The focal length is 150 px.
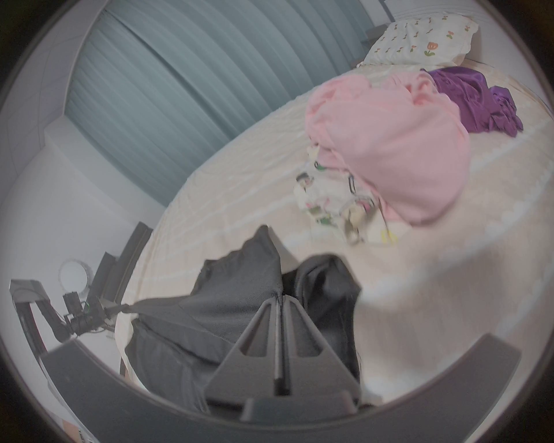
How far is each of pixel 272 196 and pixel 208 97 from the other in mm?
1482

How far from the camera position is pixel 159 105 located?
1.045m

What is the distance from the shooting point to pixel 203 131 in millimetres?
1314

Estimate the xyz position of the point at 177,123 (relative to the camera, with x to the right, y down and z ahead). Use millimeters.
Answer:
(-1055, -1046, 1230)

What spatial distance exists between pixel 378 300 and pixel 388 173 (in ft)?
0.312

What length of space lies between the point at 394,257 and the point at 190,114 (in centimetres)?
180.2

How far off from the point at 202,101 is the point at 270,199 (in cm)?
151.8

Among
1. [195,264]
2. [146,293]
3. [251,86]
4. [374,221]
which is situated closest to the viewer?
[374,221]

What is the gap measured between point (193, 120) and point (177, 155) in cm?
53.0

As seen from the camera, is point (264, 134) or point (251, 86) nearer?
point (264, 134)

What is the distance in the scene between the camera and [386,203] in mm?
114

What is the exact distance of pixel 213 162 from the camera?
887mm

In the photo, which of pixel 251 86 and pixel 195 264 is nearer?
pixel 195 264

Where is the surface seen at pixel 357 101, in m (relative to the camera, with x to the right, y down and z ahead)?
(0.078, -0.116, 0.109)

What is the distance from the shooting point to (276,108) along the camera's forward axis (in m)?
1.122

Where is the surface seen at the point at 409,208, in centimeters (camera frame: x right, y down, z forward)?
(9.6, -0.9, 8.5)

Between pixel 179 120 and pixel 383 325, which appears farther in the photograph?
pixel 179 120

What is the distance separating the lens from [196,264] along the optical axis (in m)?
0.279

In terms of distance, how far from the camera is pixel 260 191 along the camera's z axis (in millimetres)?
294

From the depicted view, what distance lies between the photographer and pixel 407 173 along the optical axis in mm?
72

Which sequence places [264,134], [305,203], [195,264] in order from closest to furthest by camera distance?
1. [305,203]
2. [195,264]
3. [264,134]

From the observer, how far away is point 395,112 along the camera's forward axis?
0.223 feet

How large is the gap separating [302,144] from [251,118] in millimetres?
1221
